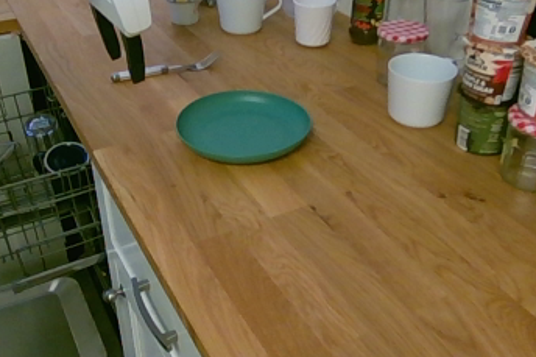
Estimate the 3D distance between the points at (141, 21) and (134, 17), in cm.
0.9
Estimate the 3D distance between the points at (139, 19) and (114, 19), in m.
0.043
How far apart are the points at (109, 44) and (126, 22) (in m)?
0.168
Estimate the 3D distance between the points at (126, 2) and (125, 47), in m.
0.092
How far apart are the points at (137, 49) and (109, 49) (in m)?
0.105
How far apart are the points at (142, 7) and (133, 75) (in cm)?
12.7
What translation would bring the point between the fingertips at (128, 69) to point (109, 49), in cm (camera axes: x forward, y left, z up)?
1.1, 3.1, 3.2
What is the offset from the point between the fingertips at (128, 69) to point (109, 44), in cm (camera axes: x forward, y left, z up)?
0.7, 3.0, 3.9
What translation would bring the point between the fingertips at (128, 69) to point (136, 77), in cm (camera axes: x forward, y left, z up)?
-4.3, -2.0, -1.7
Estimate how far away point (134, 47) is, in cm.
81.7
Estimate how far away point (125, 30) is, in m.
0.753
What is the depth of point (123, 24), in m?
0.746
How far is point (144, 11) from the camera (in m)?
0.752
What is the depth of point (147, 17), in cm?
75.8
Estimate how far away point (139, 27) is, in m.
0.758
